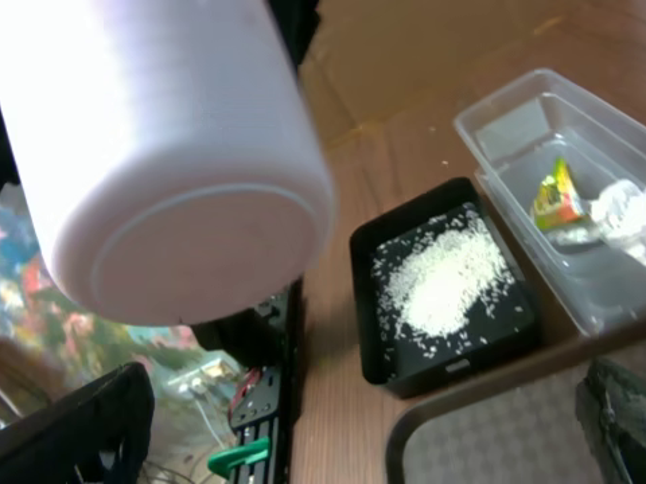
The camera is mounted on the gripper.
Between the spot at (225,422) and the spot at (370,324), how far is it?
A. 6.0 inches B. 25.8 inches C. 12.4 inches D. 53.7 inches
D
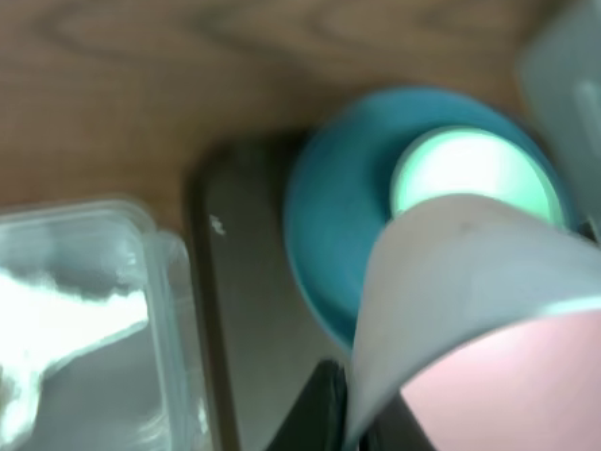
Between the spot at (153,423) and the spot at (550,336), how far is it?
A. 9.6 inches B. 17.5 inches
A
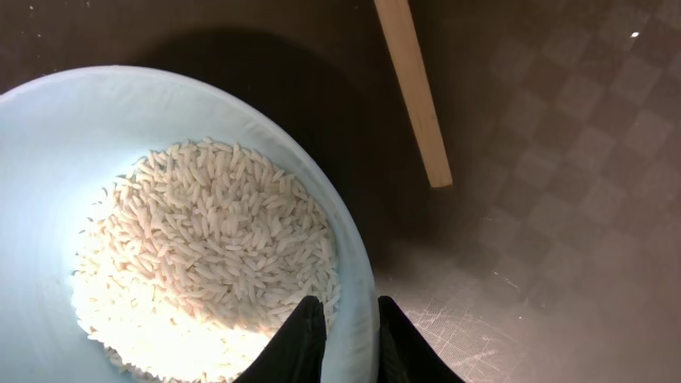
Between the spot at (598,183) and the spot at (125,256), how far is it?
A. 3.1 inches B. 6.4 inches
B
